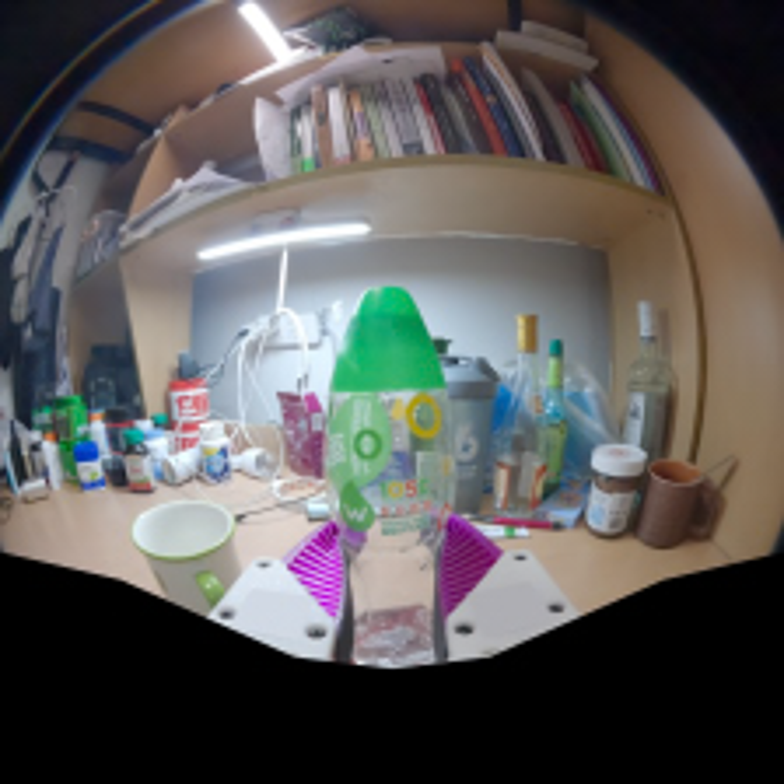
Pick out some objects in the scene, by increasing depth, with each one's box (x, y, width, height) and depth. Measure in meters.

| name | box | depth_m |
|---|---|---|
| white and green mug | [133, 500, 109, 116] | 0.216 |
| glass bottle | [623, 301, 53, 161] | 0.326 |
| white tube light | [196, 220, 175, 42] | 0.401 |

